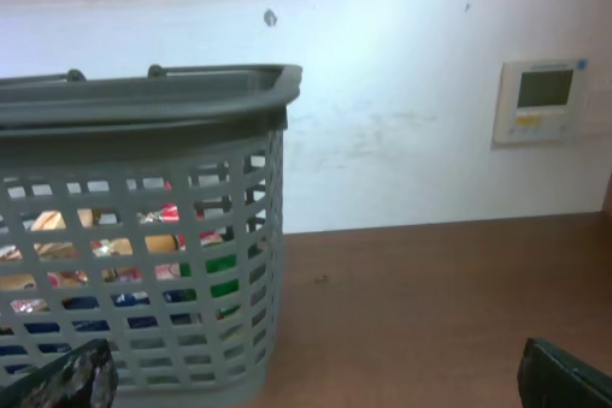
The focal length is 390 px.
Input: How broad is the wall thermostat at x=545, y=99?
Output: 13.1 centimetres
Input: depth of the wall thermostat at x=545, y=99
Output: 58.9 centimetres
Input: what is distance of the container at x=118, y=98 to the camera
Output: 46.3 centimetres
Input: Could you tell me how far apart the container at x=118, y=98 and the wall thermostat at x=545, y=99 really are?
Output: 59.6 centimetres
